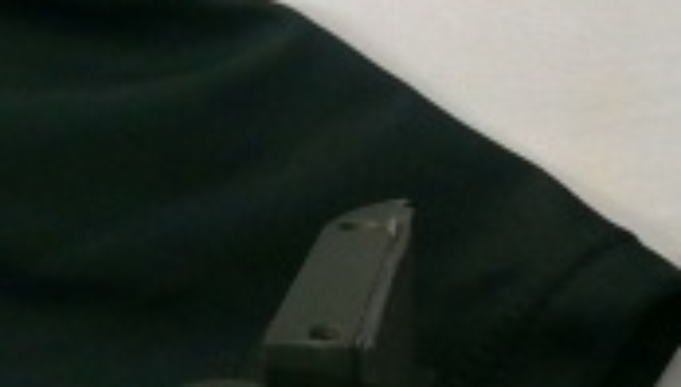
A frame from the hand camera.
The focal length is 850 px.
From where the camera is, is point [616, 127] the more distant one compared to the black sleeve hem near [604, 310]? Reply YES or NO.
YES.
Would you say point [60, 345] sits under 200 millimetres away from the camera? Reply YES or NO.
YES.
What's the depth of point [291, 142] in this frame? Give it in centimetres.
About 12.6 centimetres.
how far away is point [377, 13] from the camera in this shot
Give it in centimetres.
About 13.8 centimetres.
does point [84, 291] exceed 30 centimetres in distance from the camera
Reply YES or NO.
NO.
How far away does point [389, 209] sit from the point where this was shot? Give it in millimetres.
About 101 millimetres.
